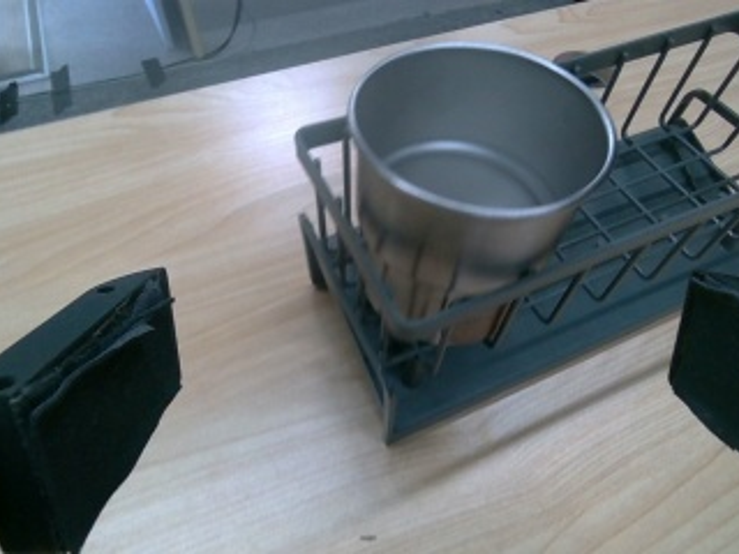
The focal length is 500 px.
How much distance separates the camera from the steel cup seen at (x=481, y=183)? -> ~7.4 inches
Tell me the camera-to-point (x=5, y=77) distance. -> ~56.1 inches
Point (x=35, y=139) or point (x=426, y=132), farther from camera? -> Point (x=35, y=139)
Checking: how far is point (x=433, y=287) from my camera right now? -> ~6.2 inches
